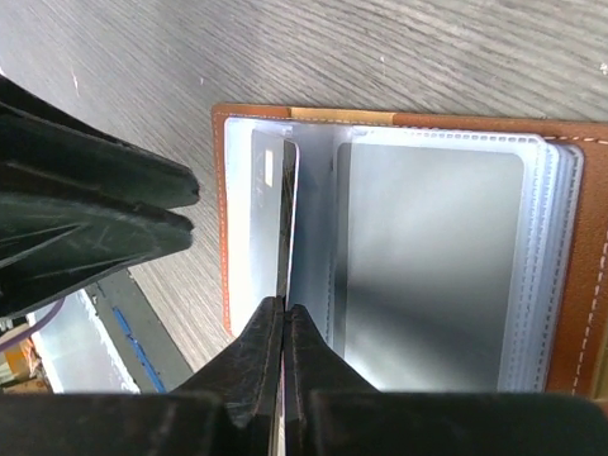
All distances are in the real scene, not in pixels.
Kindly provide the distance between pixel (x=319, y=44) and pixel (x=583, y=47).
Around 7.7 cm, point to point.
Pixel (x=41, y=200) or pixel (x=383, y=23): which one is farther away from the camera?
Pixel (x=41, y=200) is further.
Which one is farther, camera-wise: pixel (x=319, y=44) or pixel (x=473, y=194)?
Pixel (x=319, y=44) sits farther back.
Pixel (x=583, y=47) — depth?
About 9.6 cm from the camera.
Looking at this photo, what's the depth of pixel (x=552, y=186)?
9.6 cm, roughly.
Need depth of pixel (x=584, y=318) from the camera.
About 10.0 cm from the camera.
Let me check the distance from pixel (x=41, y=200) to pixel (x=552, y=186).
Somewhere around 14.6 cm.
